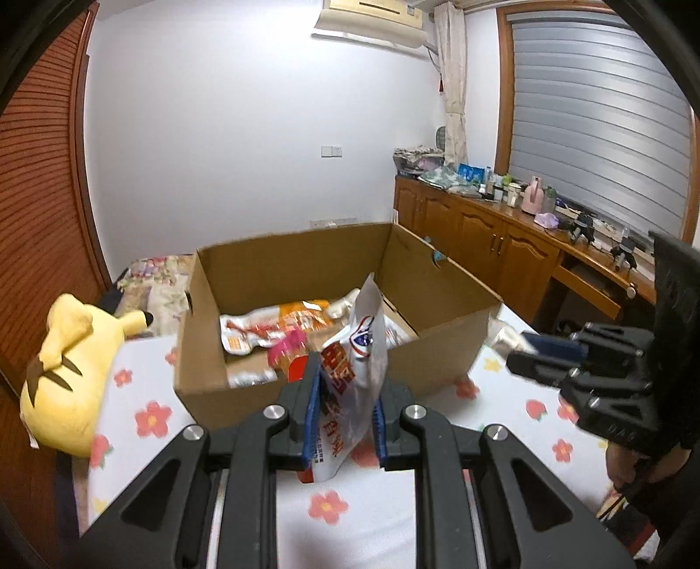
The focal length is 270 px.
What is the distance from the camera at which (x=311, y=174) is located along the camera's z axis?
191.5 cm

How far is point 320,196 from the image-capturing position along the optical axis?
204.6 cm

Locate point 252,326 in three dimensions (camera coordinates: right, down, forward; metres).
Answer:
(-0.133, 0.050, 0.354)

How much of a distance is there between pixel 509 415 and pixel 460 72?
227.8 centimetres

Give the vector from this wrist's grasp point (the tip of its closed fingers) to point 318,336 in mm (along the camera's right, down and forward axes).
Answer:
(-39, 25, 215)

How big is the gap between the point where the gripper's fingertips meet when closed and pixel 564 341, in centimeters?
15.4

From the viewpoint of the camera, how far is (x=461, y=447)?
66mm

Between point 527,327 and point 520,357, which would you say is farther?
point 527,327

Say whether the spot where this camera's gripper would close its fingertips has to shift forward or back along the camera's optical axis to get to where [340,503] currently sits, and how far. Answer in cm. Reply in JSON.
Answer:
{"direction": "forward", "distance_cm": 5.6}

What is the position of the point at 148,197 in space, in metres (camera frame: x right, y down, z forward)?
(-1.463, -0.682, 1.475)

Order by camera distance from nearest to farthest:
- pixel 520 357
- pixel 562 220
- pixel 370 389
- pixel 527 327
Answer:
pixel 370 389 < pixel 520 357 < pixel 527 327 < pixel 562 220

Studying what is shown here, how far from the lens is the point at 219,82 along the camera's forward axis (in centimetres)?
127.0

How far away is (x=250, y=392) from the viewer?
0.534ft

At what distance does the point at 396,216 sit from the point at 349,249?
201.6cm

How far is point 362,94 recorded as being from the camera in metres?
1.69

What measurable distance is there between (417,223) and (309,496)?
207.9 cm

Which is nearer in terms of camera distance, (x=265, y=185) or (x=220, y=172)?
(x=220, y=172)

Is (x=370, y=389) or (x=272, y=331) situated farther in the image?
(x=272, y=331)

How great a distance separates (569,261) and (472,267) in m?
0.68

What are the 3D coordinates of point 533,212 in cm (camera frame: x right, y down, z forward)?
(110.8, -47.0, 128.4)

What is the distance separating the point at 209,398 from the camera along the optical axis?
152 mm

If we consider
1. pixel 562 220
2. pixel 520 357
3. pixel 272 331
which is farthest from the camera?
pixel 562 220

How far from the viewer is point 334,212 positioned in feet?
7.11

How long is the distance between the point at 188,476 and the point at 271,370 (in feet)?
0.89

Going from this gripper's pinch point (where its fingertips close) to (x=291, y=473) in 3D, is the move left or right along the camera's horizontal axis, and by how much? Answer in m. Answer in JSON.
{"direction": "left", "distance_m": 0.054}

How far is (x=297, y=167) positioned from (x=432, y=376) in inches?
76.32

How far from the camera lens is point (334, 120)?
1.74 meters
